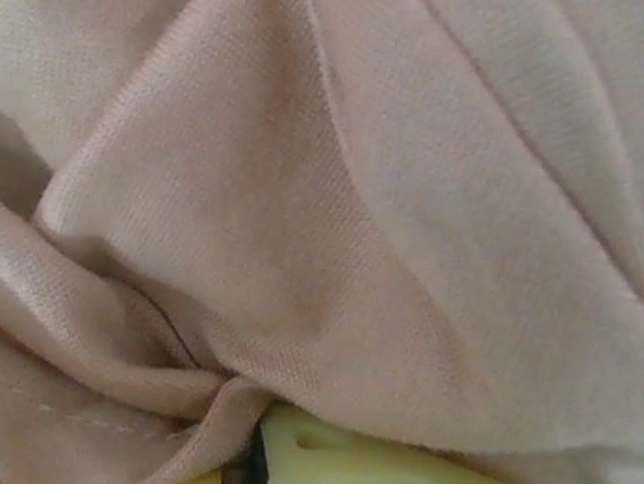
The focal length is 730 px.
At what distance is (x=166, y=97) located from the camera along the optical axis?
76 millimetres

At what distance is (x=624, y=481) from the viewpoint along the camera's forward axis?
0.088 metres

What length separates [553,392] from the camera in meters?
0.082

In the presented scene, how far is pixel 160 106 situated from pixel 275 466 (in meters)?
0.040

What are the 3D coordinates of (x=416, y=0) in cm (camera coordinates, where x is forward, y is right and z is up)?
(7.3, 1.0, 2.4)

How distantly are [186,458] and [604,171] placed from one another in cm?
5.3

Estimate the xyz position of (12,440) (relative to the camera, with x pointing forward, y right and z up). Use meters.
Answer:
(0.078, -0.034, -0.022)

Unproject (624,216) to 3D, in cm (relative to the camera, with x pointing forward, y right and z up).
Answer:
(8.0, 3.1, 0.3)

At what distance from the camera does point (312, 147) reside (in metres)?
0.083

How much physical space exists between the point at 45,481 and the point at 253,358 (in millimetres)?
26

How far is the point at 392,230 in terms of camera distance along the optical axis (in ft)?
0.266

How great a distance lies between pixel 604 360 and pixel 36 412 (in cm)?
6.2

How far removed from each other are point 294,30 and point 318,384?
39 mm

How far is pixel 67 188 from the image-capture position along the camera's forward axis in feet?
0.262

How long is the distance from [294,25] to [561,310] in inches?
1.63

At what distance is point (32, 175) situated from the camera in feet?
0.298

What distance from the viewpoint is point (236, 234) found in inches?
3.30

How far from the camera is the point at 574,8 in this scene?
0.072 metres
